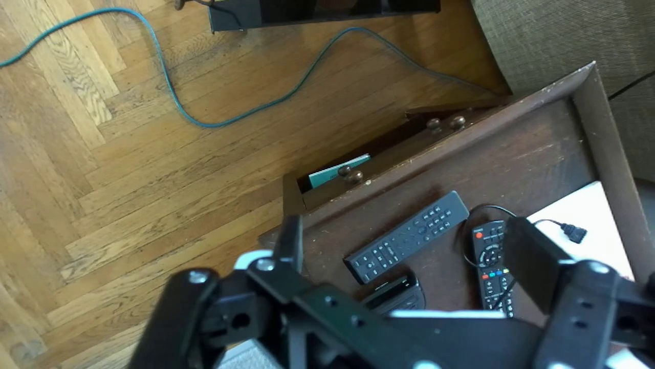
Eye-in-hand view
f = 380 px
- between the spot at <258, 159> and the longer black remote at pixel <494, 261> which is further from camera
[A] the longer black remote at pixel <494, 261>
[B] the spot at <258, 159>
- B
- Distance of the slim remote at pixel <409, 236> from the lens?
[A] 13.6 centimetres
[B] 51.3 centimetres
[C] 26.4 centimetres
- B
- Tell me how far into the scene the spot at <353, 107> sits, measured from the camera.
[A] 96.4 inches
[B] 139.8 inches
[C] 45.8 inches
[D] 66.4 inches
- C
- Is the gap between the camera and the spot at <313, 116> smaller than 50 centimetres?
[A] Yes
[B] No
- B
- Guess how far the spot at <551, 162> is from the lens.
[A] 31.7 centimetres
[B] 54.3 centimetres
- B
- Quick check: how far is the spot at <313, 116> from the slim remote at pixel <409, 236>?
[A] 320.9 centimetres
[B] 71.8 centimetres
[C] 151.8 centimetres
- B
